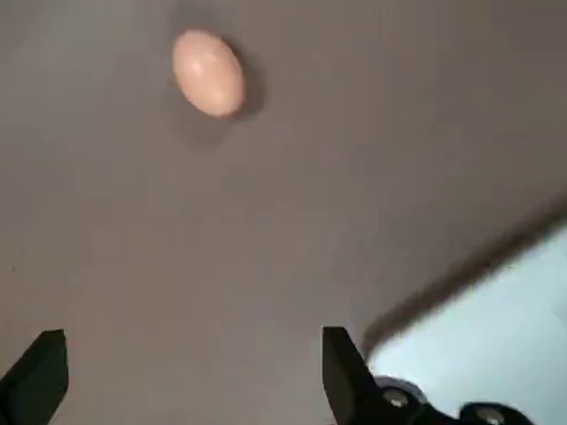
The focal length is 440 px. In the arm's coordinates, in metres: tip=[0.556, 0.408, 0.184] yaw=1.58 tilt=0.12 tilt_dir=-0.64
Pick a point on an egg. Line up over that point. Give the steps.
Egg: pixel (206, 67)
Where the gripper would land: (228, 201)
Gap right in the picture ≈ -0.010 m
Gap up in the picture ≈ 0.097 m
Picture right, in the arm's axes = (cos(yaw), sin(yaw)) = (cos(1.58), sin(1.58)) = (-0.009, 1.000)
Picture up, in the arm's axes = (-sin(yaw), cos(yaw)) = (-1.000, -0.009)
Move = gap right × picture right + gap up × picture up = -0.010 × (-0.009, 1.000) + 0.097 × (-1.000, -0.009) = (-0.097, -0.011) m
Target = tip + move = (0.556, 0.408) + (-0.097, -0.011) = (0.459, 0.397) m
Length of the move = √((-0.097)² + (-0.011)²) = 0.098 m
Already lined up (within 0.02 m)? 0.098 ≥ 0.02, so no
